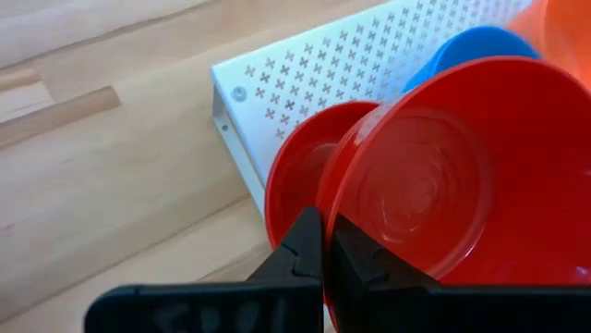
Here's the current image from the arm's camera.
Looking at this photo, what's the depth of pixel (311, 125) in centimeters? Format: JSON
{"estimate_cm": 16.7}
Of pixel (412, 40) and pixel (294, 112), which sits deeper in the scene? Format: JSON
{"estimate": "pixel (412, 40)"}
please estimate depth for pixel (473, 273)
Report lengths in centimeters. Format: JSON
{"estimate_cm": 15.7}
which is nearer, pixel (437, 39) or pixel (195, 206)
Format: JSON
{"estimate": "pixel (437, 39)"}
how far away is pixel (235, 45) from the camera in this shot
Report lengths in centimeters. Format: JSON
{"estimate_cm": 33.7}
